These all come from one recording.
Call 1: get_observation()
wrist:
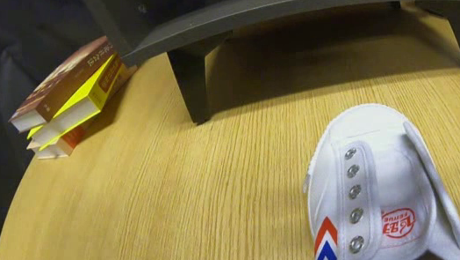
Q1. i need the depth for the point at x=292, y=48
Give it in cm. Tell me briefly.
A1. Close to 38 centimetres.

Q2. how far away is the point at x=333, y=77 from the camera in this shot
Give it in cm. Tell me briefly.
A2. The depth is 30 centimetres.

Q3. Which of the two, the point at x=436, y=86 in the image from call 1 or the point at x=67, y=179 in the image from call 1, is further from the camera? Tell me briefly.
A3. It would be the point at x=67, y=179 in the image from call 1.

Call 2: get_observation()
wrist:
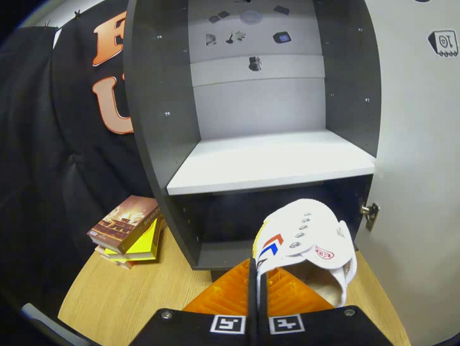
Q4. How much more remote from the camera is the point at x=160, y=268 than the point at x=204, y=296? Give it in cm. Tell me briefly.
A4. by 41 centimetres

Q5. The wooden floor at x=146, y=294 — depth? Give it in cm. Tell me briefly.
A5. The depth is 41 centimetres.

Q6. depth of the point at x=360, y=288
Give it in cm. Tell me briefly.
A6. It's roughly 33 centimetres from the lens.

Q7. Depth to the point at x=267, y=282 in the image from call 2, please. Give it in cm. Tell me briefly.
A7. Roughly 11 centimetres from the viewpoint.

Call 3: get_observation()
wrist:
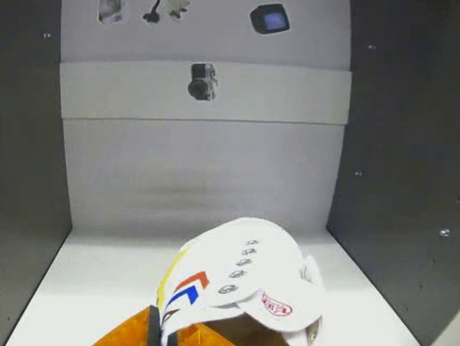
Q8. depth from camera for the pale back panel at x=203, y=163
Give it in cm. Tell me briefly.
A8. Looks like 39 centimetres.

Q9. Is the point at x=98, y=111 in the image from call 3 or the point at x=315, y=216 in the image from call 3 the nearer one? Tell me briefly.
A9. The point at x=98, y=111 in the image from call 3.

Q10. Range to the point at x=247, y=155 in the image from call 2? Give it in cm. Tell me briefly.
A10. I'd say 37 centimetres.

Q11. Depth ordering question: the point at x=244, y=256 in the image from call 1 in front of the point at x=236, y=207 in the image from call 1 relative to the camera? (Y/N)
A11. Y

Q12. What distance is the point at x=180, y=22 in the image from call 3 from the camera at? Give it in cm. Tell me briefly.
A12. 34 centimetres or so.

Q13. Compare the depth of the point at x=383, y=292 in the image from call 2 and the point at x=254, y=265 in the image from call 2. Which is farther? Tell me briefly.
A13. Looks like the point at x=383, y=292 in the image from call 2.

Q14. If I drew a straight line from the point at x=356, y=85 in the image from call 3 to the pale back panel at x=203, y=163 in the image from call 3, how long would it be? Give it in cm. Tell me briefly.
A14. I'd say 21 centimetres.

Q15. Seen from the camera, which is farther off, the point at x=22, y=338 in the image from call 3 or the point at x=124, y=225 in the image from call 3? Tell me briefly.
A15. My answer is the point at x=124, y=225 in the image from call 3.

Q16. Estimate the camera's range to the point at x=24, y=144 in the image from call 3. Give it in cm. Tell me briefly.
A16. Around 26 centimetres.

